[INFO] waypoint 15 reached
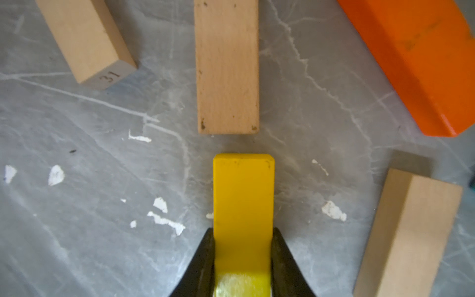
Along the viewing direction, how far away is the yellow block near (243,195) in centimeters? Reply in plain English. From the viewpoint of this photo, the yellow block near (243,195) is 8.0cm away.
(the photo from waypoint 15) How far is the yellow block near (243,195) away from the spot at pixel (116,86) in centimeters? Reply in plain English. The estimated distance from the spot at pixel (116,86) to the yellow block near (243,195) is 9.1cm.
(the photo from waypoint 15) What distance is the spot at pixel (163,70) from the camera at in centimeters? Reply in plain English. The spot at pixel (163,70) sits 9.3cm from the camera.
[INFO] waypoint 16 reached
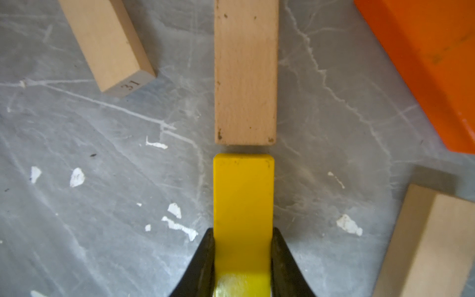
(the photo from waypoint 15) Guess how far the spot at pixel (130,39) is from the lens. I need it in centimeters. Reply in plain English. The spot at pixel (130,39) sits 9.2cm from the camera.
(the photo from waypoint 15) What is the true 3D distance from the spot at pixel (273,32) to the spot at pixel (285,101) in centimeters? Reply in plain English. In the real scene, the spot at pixel (273,32) and the spot at pixel (285,101) are separated by 3.5cm, point to point.
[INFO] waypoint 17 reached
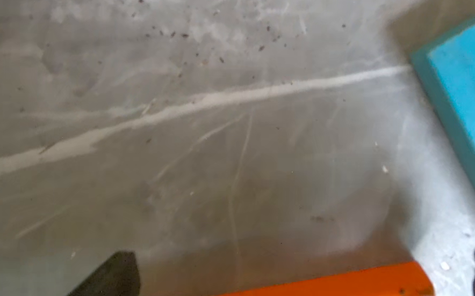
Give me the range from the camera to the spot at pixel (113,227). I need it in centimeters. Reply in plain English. The spot at pixel (113,227) appears at a camera distance of 12.2cm.
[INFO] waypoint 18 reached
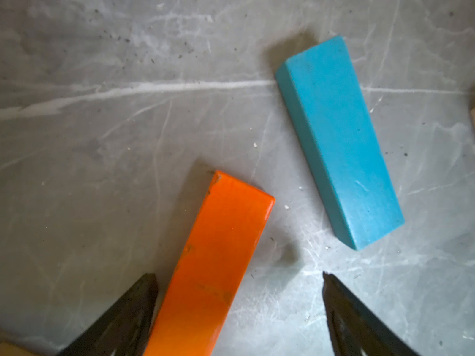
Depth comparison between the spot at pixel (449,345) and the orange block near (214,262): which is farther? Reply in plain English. Between the spot at pixel (449,345) and the orange block near (214,262), the object deeper in the scene is the spot at pixel (449,345).
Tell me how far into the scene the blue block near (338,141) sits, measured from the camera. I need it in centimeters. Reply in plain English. Relative to the camera, the blue block near (338,141) sits at a depth of 9.1cm.
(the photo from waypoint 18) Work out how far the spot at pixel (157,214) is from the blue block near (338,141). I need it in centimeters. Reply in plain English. Measured in 3D, the distance from the spot at pixel (157,214) to the blue block near (338,141) is 9.0cm.
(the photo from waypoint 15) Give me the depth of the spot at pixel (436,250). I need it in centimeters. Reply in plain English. Seen from the camera, the spot at pixel (436,250) lies at a depth of 8.2cm.
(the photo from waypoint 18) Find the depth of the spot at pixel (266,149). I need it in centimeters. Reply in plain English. The z-distance from the camera to the spot at pixel (266,149) is 10.0cm.
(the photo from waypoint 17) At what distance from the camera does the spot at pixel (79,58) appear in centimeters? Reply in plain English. In camera coordinates, the spot at pixel (79,58) has a depth of 11.2cm.
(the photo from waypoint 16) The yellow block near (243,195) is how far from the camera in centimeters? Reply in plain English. The scene depth at the yellow block near (243,195) is 8.0cm.
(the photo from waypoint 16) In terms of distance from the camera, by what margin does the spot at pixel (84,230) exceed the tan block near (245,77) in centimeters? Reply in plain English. The difference in camera distance, the spot at pixel (84,230) minus the tan block near (245,77), is 3.0cm.
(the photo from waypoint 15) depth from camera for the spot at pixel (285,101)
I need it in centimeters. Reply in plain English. The spot at pixel (285,101) appears at a camera distance of 9.1cm.
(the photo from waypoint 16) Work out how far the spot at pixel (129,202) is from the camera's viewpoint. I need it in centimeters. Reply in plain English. Seen from the camera, the spot at pixel (129,202) lies at a depth of 10.3cm.
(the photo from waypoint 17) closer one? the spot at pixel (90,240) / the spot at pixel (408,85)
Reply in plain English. Checking the spot at pixel (90,240) against the spot at pixel (408,85), the one with less depth is the spot at pixel (408,85).
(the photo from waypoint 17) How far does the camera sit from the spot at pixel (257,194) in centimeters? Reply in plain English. The distance between the camera and the spot at pixel (257,194) comes out to 11.4cm.
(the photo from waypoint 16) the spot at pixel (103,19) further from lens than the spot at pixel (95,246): no
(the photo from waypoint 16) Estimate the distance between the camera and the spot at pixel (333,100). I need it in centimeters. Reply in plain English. The range from the camera to the spot at pixel (333,100) is 8.9cm.
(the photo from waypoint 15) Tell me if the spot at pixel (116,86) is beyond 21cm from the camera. no
